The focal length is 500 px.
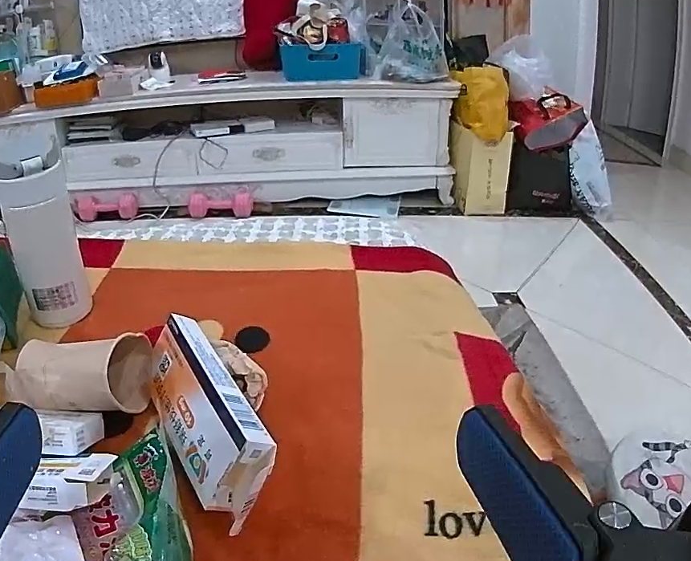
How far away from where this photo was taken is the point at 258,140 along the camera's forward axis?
5.456 ft

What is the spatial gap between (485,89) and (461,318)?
1.40m

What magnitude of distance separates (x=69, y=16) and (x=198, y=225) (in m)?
1.15

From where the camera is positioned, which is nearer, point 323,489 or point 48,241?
point 323,489

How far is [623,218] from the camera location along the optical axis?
1.89 m

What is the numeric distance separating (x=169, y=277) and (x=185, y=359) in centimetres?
19.6

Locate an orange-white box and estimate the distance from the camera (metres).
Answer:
[214, 422], 0.251 metres

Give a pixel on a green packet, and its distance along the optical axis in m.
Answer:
[142,526], 0.205 m

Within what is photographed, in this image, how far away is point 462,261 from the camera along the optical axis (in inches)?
59.41

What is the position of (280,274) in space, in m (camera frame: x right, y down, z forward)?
(-0.062, -0.005, 0.475)

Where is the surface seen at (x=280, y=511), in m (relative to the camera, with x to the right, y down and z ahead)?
(-0.032, 0.130, 0.257)

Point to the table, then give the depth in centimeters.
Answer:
(359, 422), 32.2 centimeters

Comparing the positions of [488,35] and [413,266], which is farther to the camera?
[488,35]

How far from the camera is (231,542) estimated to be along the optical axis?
0.24m

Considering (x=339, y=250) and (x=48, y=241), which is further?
(x=339, y=250)

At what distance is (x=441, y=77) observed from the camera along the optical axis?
161.9 cm

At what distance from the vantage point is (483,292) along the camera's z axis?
1.36m

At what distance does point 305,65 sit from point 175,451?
1.53m

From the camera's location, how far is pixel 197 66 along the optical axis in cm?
180.8

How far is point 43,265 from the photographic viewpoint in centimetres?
35.9
